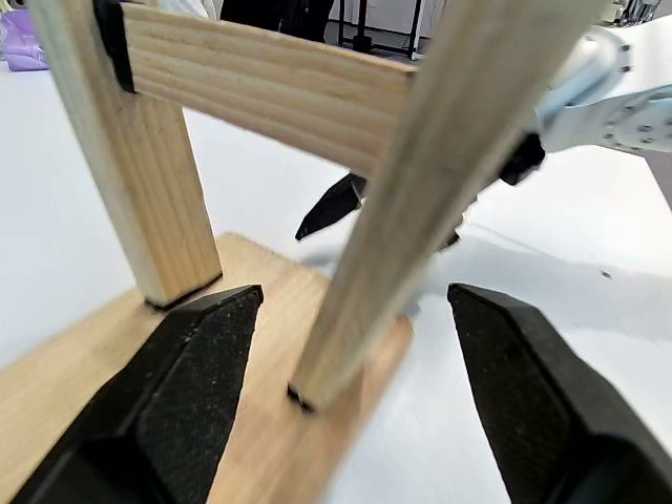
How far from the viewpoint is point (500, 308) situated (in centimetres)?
7.1

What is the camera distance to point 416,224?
8.3cm

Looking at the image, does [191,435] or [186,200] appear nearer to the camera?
[191,435]

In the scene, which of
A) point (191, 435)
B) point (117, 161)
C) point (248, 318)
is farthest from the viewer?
point (117, 161)

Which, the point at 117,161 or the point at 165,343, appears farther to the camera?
the point at 117,161

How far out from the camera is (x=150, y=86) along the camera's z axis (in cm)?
11.8

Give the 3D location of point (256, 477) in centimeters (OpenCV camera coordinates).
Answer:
(-3.6, 8.5, 13.1)

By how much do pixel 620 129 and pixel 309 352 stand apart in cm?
23.7

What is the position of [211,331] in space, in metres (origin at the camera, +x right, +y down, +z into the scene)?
(-0.029, 0.013, 0.070)

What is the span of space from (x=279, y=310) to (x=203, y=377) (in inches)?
5.33

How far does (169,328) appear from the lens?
6.7cm

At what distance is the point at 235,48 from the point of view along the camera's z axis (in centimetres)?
9.7

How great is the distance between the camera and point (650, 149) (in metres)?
0.206

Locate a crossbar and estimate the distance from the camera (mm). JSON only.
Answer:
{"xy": [264, 90], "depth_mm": 99}

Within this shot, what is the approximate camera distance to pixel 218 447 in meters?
0.072

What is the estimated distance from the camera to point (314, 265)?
24.8 centimetres

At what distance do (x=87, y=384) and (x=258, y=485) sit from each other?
9.9 centimetres

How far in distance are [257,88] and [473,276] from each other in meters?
0.211
